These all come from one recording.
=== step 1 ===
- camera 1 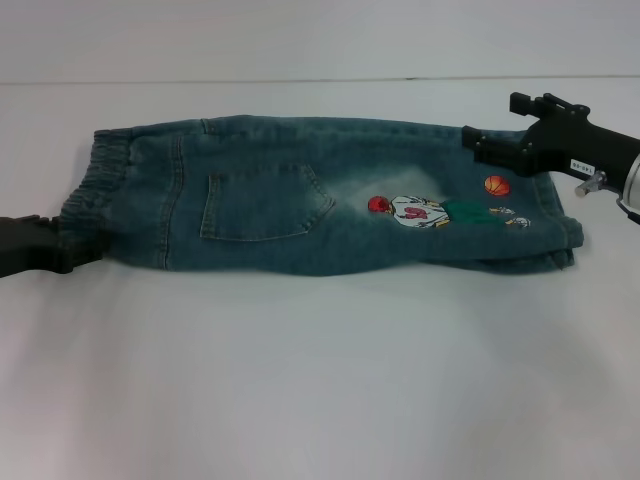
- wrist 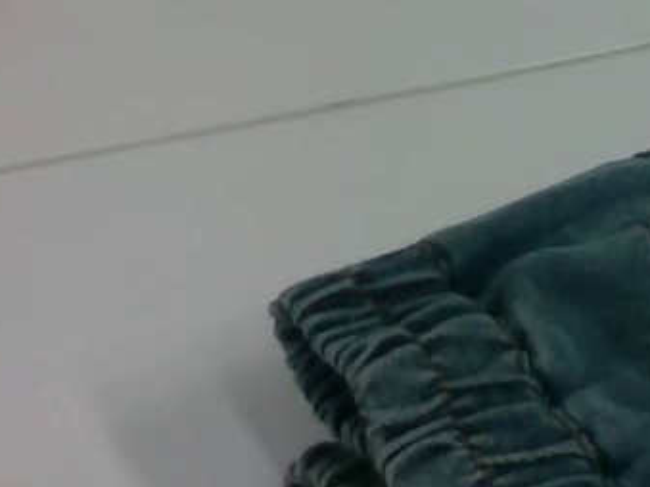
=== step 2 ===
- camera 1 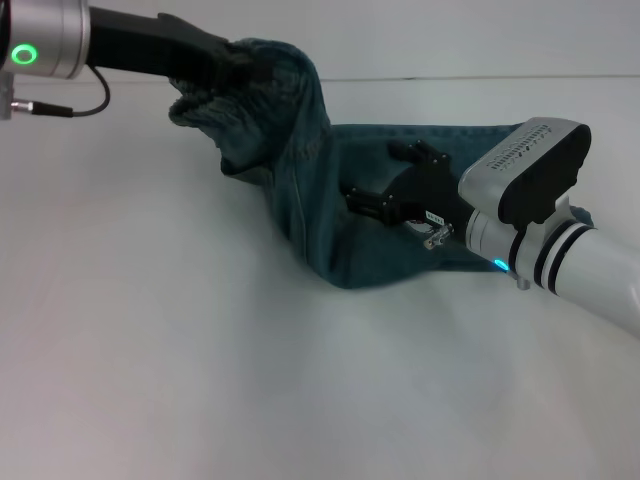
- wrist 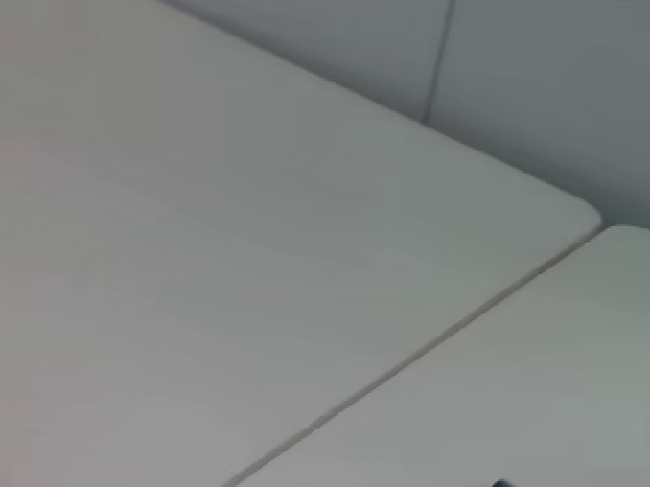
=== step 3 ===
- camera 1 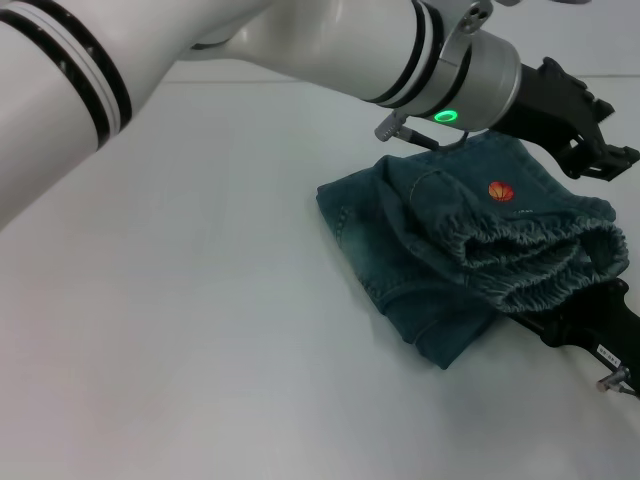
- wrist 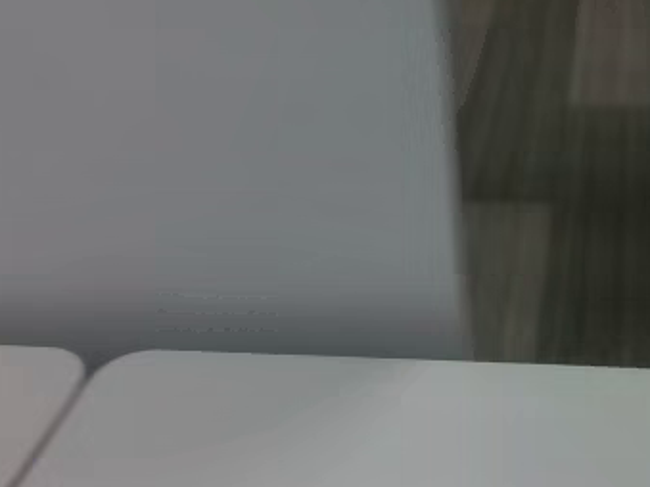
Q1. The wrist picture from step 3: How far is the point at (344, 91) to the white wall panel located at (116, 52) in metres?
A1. 0.117

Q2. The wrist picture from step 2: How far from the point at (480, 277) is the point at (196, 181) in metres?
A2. 0.208

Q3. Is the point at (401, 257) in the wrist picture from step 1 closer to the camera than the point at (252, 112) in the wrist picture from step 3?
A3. Yes.

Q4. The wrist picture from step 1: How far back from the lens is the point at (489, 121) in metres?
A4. 0.394

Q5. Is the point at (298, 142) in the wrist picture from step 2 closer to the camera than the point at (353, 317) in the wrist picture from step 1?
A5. No.

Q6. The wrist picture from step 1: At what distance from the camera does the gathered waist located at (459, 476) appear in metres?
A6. 0.231

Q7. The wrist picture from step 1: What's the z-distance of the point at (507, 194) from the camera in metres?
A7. 0.360

